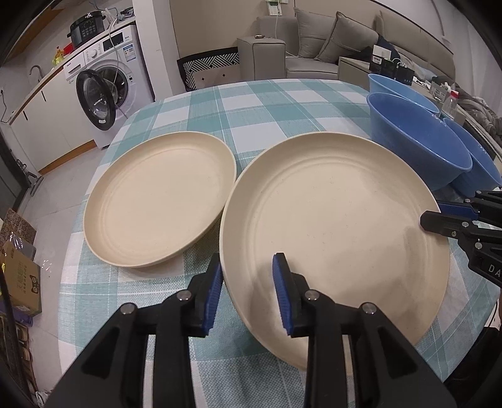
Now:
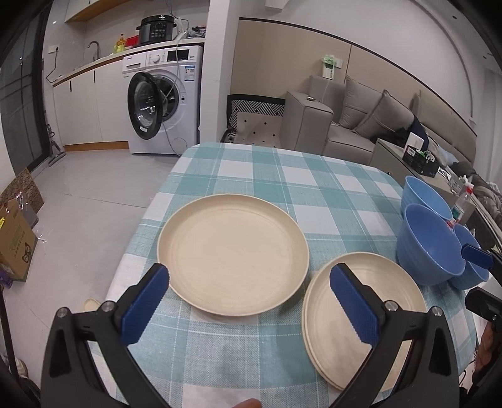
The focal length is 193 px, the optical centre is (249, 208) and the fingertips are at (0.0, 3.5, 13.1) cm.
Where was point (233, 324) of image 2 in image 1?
[159, 275]
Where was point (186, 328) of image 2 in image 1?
[115, 292]
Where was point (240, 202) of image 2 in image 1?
[165, 143]
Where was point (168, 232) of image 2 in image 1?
[95, 198]
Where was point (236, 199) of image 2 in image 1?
[160, 141]
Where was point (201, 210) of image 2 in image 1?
[128, 165]
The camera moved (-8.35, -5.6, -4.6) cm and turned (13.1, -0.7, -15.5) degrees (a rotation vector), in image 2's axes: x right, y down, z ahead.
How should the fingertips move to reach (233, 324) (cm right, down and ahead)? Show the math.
Match in image 1: (159, 275)
Lens distortion: too large to triangulate
Depth by eye ≈ 18.7 cm
Right of the camera ≈ -1.8 cm
Down from the camera ≈ 12.9 cm
From the fingertips = (right, down, depth) − fingertips = (-1.8, 12.9, 18.7) − (0.0, 3.5, 13.1) = (-1.8, 9.4, 5.6) cm
Is that point where the fingertips would close? no
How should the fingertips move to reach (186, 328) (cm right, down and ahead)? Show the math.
Match in image 1: (115, 292)
Lens distortion: too large to triangulate
Depth by eye ≈ 17.3 cm
Right of the camera ≈ -6.9 cm
Down from the camera ≈ 13.2 cm
From the fingertips = (right, down, depth) − fingertips = (-6.9, 13.2, 17.3) − (0.0, 3.5, 13.1) = (-6.9, 9.7, 4.2) cm
Is that point where the fingertips would close? no
